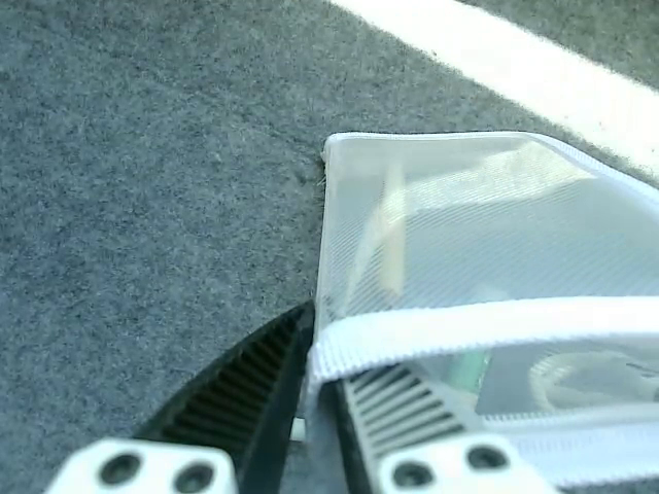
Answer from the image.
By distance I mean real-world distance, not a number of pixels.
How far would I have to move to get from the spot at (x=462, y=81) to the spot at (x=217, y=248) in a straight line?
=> 183 mm or so.
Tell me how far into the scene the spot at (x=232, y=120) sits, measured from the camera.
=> Maybe 290 mm.
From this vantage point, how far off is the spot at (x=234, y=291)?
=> 278 mm, roughly.
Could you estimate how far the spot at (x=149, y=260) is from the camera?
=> It's about 281 mm away.
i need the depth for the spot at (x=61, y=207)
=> Estimated at 287 mm.
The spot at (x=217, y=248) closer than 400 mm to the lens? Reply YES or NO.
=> YES
